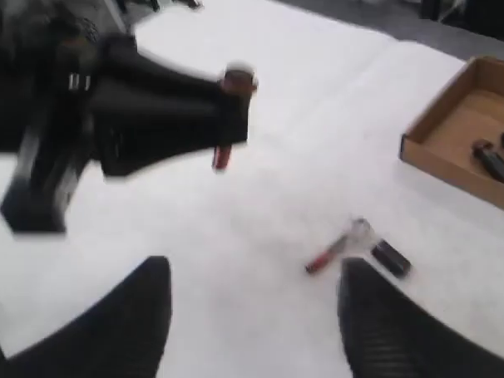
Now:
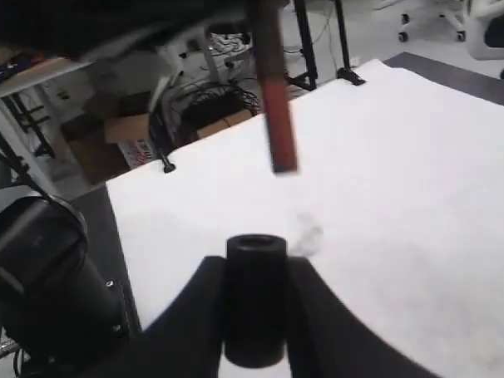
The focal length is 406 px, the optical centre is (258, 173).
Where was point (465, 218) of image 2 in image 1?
[308, 136]
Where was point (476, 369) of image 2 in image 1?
[330, 277]
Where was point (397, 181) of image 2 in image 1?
hidden
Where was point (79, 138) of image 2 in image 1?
out of view
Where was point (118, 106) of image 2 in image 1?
out of view
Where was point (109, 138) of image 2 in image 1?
out of view
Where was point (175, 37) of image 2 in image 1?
moved
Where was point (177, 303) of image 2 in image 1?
on the gripper
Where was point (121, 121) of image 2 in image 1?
out of view
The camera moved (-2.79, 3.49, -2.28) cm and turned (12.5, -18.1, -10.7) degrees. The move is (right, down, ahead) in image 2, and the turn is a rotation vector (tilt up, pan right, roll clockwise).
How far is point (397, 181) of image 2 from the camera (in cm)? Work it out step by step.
Same point in image 1: hidden, so can't triangulate
Depth ≈ 55.1 cm
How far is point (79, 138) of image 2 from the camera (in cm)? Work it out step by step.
Same point in image 1: out of view, so can't triangulate
Depth ≈ 210.9 cm
